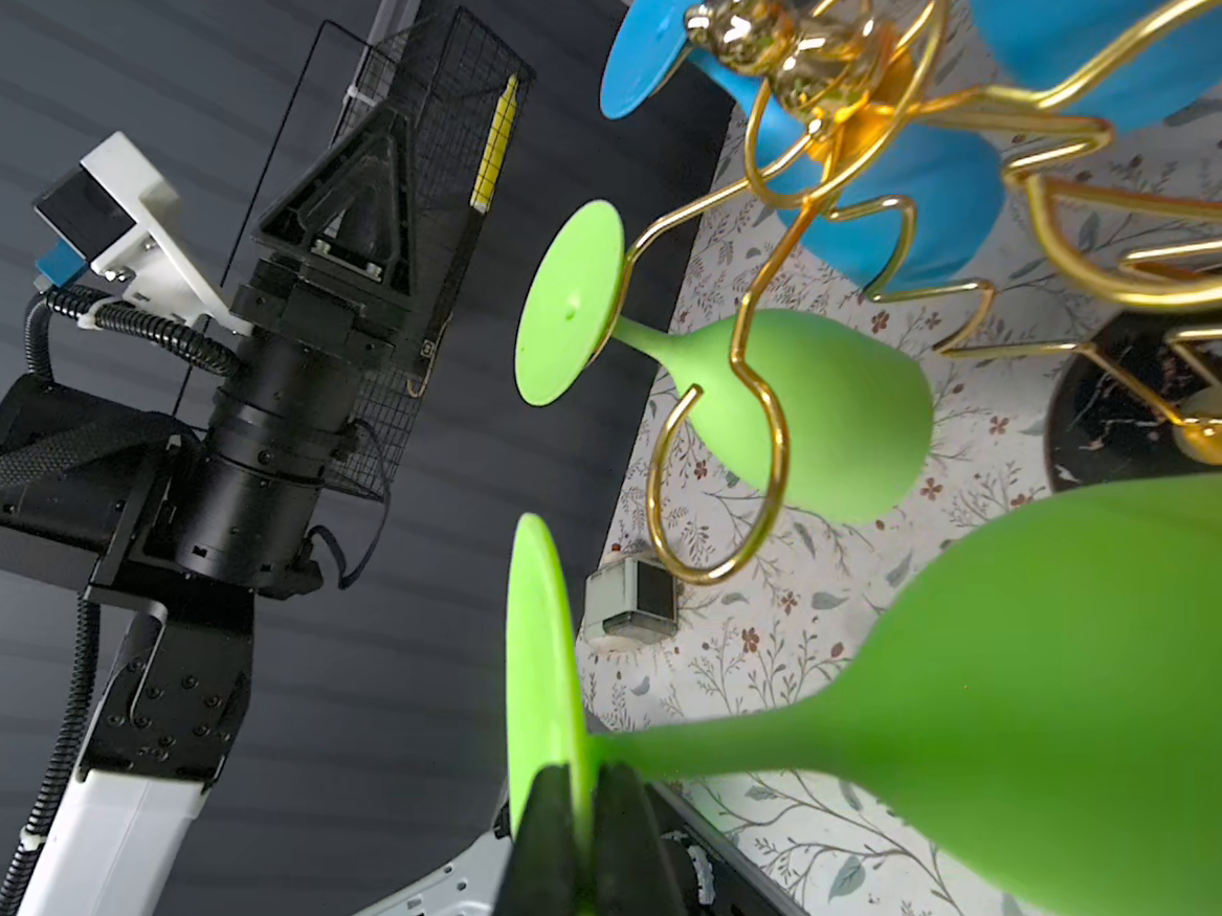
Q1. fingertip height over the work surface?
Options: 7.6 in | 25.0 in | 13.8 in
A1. 13.8 in

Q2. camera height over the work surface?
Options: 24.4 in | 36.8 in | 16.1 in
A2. 16.1 in

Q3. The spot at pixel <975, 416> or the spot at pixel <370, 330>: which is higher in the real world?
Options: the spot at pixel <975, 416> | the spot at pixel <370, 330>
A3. the spot at pixel <370, 330>

